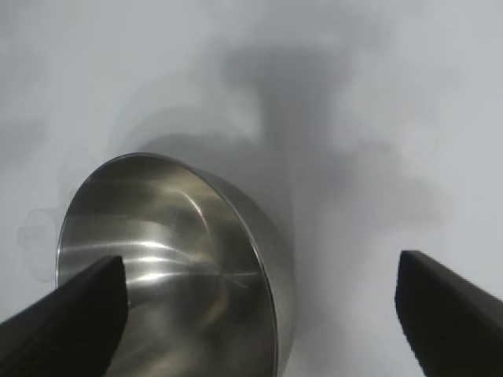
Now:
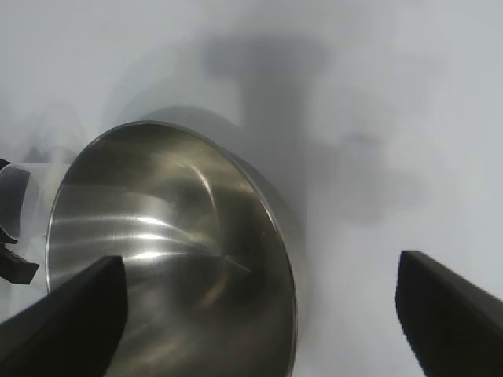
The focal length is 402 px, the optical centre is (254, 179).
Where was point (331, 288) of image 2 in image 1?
[320, 300]
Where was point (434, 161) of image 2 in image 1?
[406, 175]
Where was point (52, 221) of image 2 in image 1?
[60, 251]
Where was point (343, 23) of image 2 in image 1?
[315, 52]
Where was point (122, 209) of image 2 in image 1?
[125, 235]
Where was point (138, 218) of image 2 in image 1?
[141, 243]
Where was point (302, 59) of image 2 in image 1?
[281, 86]
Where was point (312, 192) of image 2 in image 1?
[298, 210]
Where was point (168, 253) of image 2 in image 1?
[170, 273]
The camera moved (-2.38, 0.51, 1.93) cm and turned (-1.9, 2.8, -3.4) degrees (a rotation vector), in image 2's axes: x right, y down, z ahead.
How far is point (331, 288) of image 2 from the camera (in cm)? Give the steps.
Same point in image 1: (320, 300)
Lens distortion: small
With the camera's turn undone = (320, 300) rotated by (1.9, -2.8, 3.4) degrees = (293, 288)
Shift in x = 293 − 331 = -38 px
Pixels from centre = 293 − 254 = 39 px
Depth = (focal length × move right − pixels from centre × move ahead) / shift = (402 × (-2.38) − 39 × 1.93) / (-38) = (-956.76 − 75.27) / (-38) = -1032.03 / (-38) = 27.2 cm
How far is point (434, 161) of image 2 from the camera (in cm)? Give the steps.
Same point in image 1: (406, 175)
Lens distortion: small
With the camera's turn undone = (406, 175) rotated by (1.9, -2.8, 3.4) degrees = (384, 170)
Shift in x = 384 − 434 = -50 px
Pixels from centre = 384 − 254 = 130 px
Depth = (focal length × move right − pixels from centre × move ahead) / shift = (402 × (-2.38) − 130 × 1.93) / (-50) = (-956.76 − 250.9) / (-50) = -1207.66 / (-50) = 24.2 cm
